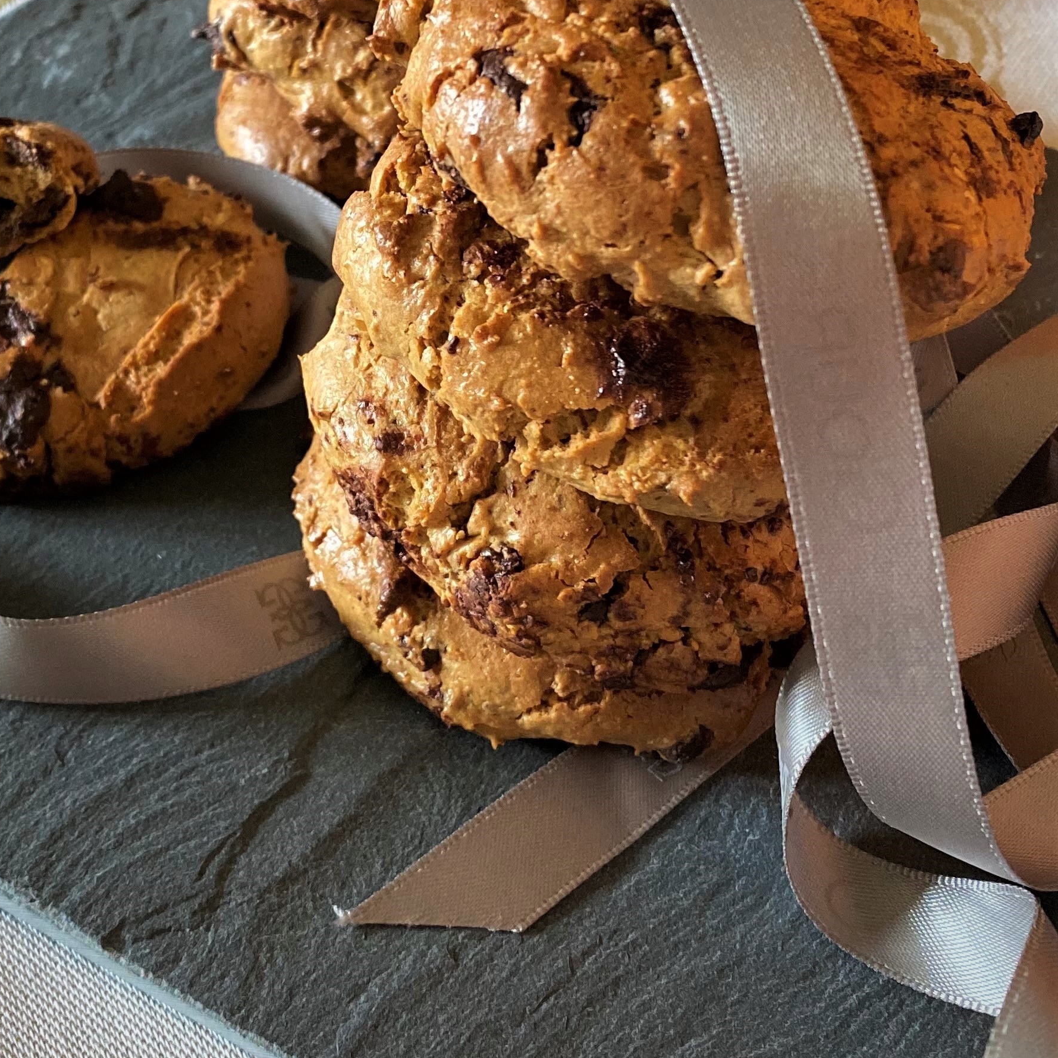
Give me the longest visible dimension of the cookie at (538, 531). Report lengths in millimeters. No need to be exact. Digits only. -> 72
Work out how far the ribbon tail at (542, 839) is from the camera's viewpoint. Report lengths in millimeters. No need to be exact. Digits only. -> 381
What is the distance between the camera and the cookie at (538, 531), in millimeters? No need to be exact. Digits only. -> 374
